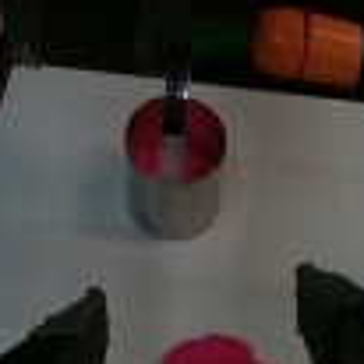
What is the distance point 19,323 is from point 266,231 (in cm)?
13.6

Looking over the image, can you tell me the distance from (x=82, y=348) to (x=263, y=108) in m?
0.265

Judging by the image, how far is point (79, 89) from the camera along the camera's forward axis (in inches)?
14.33

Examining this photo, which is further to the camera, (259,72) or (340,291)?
(259,72)

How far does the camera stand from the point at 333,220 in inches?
12.43

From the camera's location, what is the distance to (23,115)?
347mm

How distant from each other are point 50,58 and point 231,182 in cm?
14.3

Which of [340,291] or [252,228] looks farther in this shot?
[252,228]

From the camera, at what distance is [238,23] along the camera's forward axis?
0.385 m

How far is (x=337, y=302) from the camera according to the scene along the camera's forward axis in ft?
0.386

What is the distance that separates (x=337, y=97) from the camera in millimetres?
378

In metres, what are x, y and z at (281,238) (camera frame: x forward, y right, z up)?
(0.306, 0.055, -0.024)

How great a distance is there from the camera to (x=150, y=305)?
0.277 m

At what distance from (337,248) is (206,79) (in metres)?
0.129

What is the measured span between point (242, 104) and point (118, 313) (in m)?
0.146

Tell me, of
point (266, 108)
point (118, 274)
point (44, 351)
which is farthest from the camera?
point (266, 108)

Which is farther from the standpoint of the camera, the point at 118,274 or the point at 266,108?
the point at 266,108

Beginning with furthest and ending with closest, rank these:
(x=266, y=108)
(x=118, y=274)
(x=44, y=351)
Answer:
(x=266, y=108)
(x=118, y=274)
(x=44, y=351)

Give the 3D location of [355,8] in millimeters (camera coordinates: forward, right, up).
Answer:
(441, 138, 103)

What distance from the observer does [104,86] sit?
36.7 cm

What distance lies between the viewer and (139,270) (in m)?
0.289

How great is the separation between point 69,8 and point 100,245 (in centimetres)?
17.3

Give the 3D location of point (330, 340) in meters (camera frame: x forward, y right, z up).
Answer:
(0.123, 0.033, -0.027)
